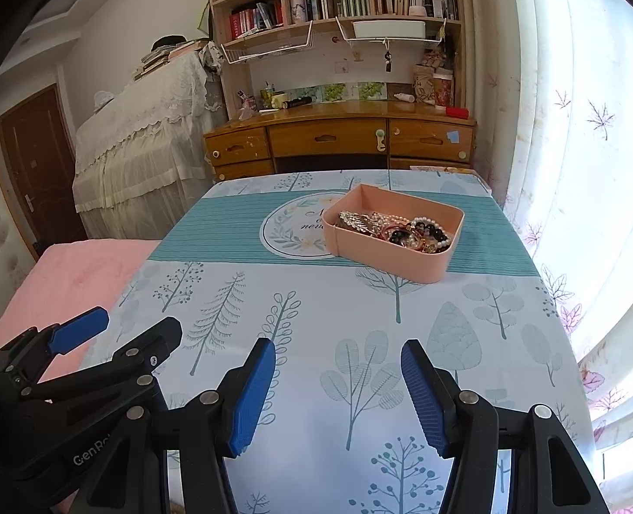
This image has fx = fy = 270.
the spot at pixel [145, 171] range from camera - 118.8 centimetres
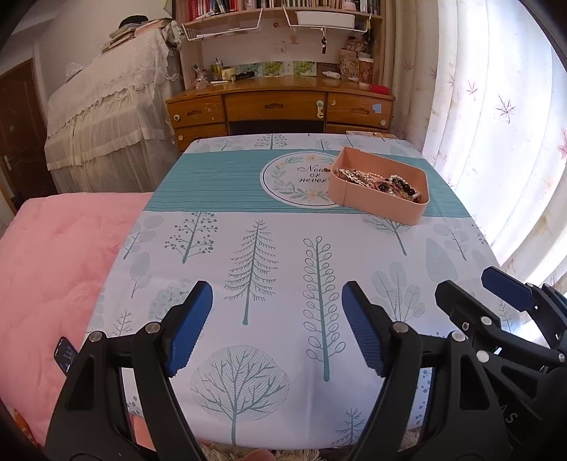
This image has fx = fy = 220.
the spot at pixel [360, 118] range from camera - 92.5 centimetres
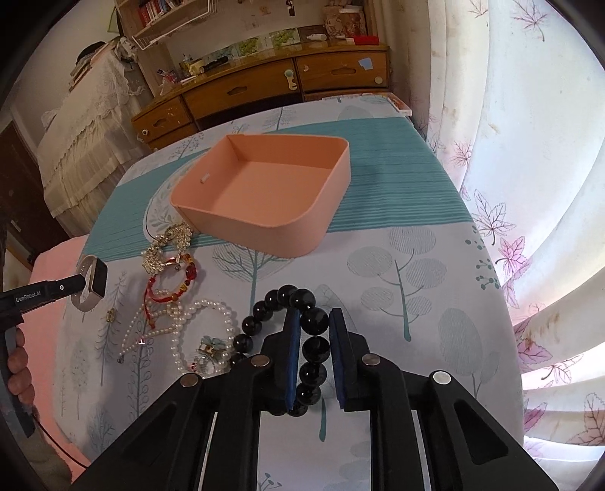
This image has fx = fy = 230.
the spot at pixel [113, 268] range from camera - 25.5 centimetres
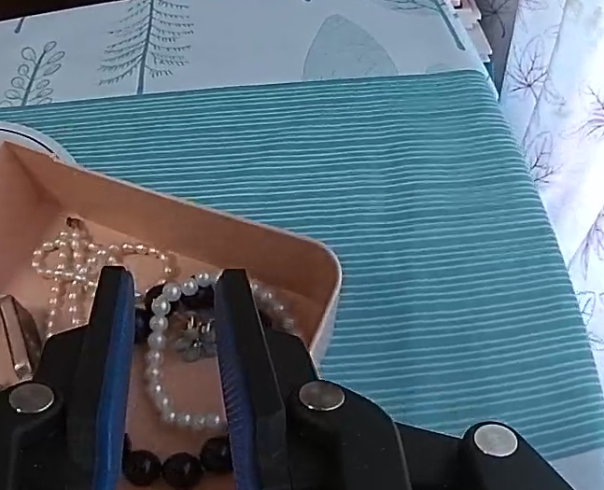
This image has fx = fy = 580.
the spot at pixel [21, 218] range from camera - 26.4 centimetres
